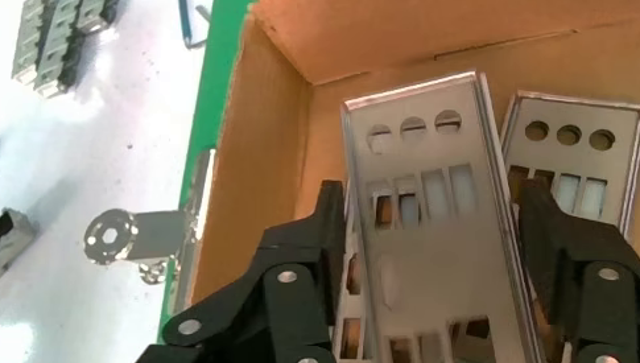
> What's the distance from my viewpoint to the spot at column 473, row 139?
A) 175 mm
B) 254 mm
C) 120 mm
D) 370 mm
A
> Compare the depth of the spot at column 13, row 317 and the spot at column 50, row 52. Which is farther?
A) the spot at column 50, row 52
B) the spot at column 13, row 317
A
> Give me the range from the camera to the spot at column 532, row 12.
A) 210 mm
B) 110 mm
A
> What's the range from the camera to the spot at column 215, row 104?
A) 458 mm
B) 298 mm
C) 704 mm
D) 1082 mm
B
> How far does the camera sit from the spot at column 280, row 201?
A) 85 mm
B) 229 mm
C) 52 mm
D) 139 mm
B
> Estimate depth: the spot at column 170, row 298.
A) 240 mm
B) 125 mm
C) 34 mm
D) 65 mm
A
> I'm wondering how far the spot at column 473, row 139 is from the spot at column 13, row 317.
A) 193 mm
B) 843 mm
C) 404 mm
C
